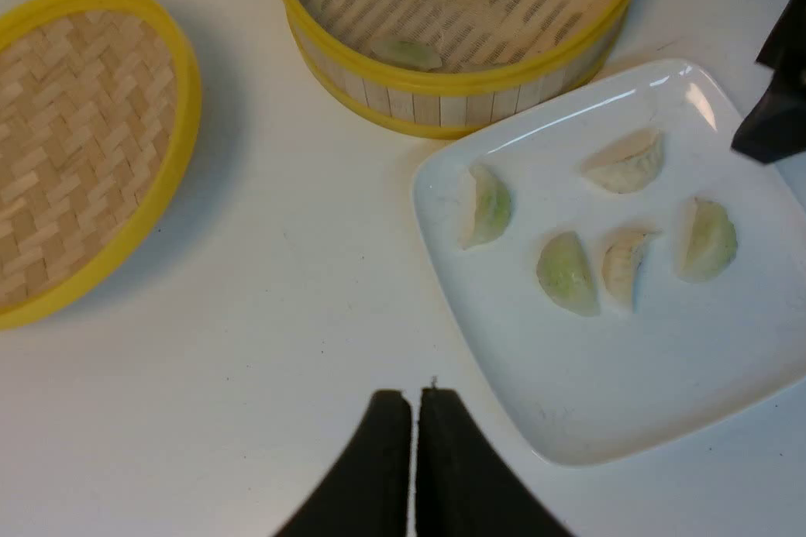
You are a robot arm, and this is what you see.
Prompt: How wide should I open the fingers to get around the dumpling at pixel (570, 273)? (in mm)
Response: 35

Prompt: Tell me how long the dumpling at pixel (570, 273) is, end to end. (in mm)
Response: 52

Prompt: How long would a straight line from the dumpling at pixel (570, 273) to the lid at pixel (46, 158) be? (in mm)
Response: 377

